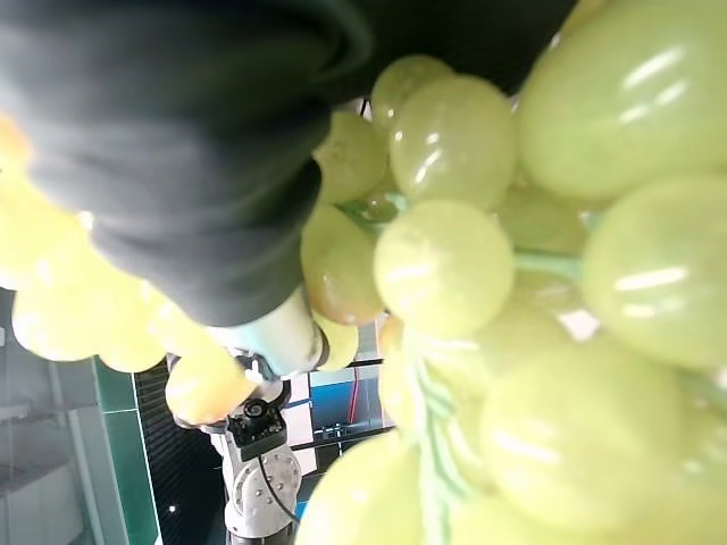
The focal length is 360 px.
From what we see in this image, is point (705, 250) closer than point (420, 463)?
Yes

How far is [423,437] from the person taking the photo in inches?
2.86

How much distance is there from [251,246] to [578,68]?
61mm

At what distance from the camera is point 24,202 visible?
0.309 ft

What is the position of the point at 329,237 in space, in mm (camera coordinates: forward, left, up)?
(91, 4, 13)

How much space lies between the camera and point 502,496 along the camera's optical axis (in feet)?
0.211

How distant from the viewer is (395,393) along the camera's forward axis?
0.082 metres

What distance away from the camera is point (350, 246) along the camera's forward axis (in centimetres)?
9.1

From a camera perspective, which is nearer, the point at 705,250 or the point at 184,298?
the point at 705,250

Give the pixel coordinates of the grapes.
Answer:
[477, 261]

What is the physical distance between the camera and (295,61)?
5.0 centimetres

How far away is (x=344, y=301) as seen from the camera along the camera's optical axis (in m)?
0.093

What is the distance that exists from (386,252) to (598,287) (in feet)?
0.120

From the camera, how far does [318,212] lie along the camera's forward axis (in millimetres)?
93

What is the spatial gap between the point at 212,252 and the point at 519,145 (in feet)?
0.200

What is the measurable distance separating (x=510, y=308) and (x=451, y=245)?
0.019 metres

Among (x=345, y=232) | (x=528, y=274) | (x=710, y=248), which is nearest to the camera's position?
(x=710, y=248)

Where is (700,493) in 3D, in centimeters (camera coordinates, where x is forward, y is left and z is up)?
(5.5, -5.5, -3.2)
